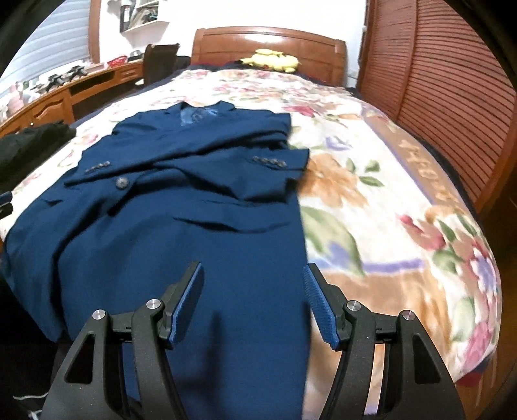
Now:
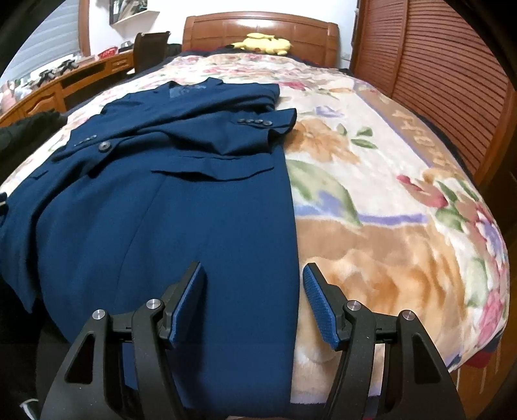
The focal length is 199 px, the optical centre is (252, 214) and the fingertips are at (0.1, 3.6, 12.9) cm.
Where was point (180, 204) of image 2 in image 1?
[205, 257]
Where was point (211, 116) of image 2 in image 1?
[226, 154]
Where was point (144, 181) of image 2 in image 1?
[167, 229]
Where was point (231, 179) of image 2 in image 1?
[250, 230]
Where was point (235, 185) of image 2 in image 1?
[254, 238]
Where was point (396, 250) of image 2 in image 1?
[393, 296]
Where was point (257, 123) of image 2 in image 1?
[271, 164]
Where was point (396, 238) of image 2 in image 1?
[394, 285]
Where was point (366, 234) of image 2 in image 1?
[368, 284]
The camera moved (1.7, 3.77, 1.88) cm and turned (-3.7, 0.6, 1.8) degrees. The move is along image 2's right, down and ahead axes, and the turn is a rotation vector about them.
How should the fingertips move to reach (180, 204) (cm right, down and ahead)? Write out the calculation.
Match in image 1: (205, 257)
Lens distortion: too large to triangulate
Depth ≈ 16.1 cm
Right of the camera ≈ -6.1 cm
Down from the camera ≈ -0.9 cm
Offset = (right, down, depth) - fingertips = (-6.1, -0.9, 16.1) - (0.1, 3.6, 12.9) = (-6.2, -4.5, 3.2) cm
Between the fingers? no
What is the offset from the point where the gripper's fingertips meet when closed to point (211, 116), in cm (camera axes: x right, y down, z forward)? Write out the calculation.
Match in image 1: (226, 154)
Lens distortion: too large to triangulate
Depth ≈ 27.2 cm
Right of the camera ≈ -6.3 cm
Down from the camera ≈ -14.9 cm
Offset = (right, down, depth) - fingertips = (-6.3, -14.9, 27.2) - (0.1, 3.6, 12.9) = (-6.4, -18.5, 14.3) cm
Between the fingers? no
